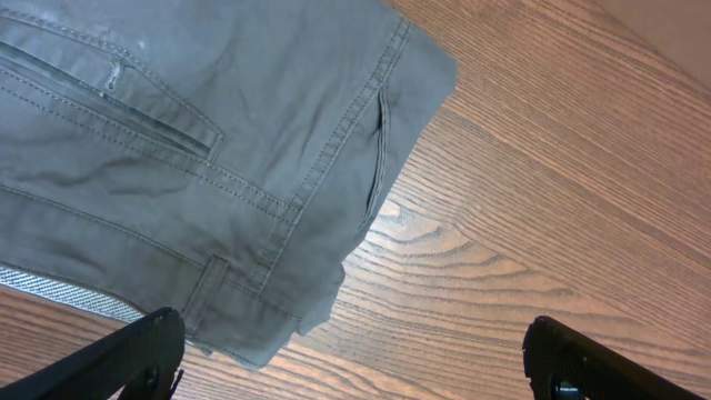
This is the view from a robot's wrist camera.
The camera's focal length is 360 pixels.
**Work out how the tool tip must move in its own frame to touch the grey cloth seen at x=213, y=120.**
8.4 cm left, 2.1 cm up, 14.1 cm forward

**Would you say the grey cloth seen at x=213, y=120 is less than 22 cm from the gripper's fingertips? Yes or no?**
yes

